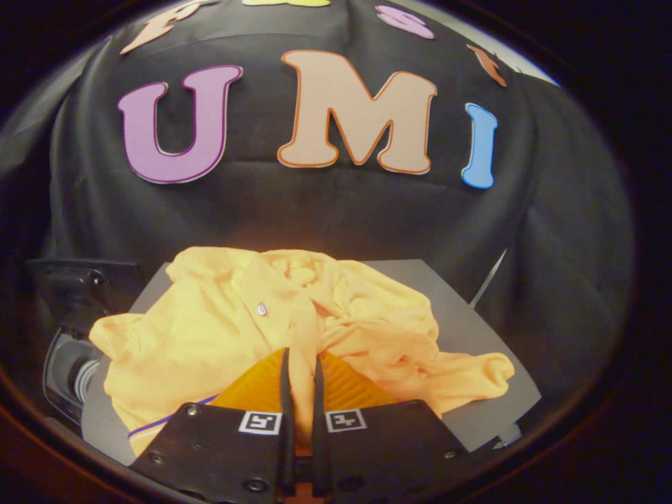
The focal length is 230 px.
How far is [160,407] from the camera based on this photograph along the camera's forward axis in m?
0.066

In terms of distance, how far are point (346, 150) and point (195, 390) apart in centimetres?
45.3

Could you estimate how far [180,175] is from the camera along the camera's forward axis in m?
0.368

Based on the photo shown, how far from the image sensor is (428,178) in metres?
0.484

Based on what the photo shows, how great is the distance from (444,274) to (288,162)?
1.946 feet

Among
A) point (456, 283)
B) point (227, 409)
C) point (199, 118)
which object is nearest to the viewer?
point (227, 409)

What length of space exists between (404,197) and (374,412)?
50.6 centimetres

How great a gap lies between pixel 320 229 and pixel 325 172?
0.468ft

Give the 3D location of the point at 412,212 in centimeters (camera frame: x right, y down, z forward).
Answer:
(18.6, -10.9, 52.6)

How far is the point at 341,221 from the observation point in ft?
1.633

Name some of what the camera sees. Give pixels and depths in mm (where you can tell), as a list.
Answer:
- yellow shirt [243,329]: 134 mm
- lid [82,281]
- grey table [467,329]

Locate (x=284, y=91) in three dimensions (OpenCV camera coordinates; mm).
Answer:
(-77, -333, 306)

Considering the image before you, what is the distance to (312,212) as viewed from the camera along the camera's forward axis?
0.471 m

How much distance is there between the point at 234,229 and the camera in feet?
1.493

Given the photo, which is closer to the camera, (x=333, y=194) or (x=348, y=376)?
(x=348, y=376)

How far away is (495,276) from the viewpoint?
777mm

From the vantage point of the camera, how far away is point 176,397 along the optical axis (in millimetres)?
76

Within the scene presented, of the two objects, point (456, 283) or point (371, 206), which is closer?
point (371, 206)
